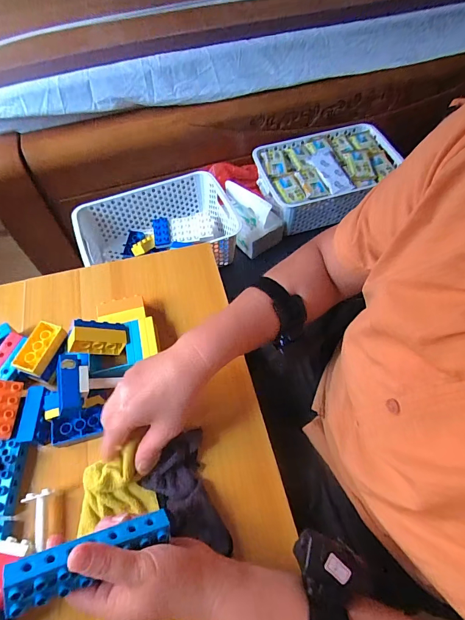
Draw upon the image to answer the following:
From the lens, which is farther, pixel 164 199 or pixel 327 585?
pixel 164 199

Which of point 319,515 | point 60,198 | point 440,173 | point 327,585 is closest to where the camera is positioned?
point 440,173

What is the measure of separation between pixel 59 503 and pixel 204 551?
0.584 feet

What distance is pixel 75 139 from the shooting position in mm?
758

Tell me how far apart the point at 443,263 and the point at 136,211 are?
2.264ft

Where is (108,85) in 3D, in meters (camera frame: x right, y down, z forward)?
(-0.263, -0.475, 0.748)

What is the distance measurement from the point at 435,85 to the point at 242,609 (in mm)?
1174

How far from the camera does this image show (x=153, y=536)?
1.041ft

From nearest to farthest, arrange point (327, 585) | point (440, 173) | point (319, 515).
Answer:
point (440, 173) < point (327, 585) < point (319, 515)

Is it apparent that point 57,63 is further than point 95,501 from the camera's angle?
Yes

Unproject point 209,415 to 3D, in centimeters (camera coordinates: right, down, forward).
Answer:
(-2.8, 13.1, 44.7)

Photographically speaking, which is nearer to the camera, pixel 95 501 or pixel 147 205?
pixel 95 501

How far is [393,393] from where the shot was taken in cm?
29.7

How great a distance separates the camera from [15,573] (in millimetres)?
271

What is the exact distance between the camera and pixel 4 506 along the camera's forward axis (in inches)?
15.28

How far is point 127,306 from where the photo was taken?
49.7 centimetres

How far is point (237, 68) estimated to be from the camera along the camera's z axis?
2.621ft

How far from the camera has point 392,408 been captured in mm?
296

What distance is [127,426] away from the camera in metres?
0.356

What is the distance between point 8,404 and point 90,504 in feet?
0.488

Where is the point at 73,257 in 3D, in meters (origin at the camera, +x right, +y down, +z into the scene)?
(-0.432, -0.144, 0.966)

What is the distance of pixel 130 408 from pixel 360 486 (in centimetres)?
23.0

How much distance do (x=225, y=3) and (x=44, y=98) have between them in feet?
1.594
